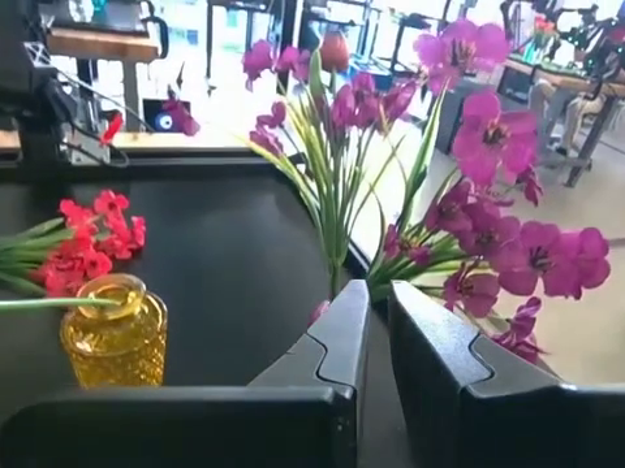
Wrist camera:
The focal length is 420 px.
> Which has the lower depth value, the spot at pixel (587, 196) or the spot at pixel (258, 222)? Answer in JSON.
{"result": "spot at pixel (258, 222)"}
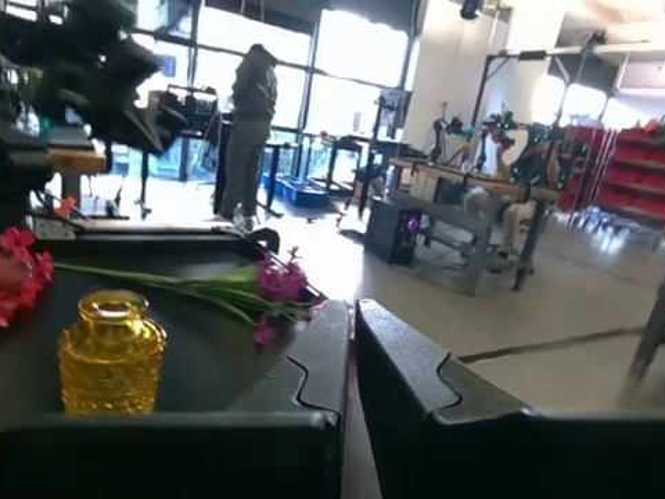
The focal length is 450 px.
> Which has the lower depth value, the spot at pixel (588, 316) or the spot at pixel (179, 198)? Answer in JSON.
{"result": "spot at pixel (588, 316)"}
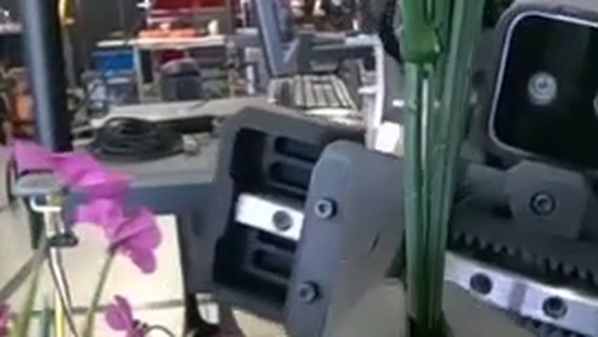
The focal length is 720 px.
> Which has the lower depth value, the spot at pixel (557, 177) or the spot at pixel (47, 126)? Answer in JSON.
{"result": "spot at pixel (557, 177)"}
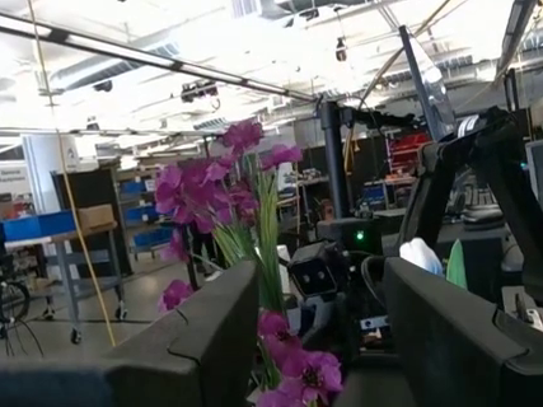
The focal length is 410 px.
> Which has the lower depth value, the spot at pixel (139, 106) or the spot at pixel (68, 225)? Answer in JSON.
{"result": "spot at pixel (68, 225)"}
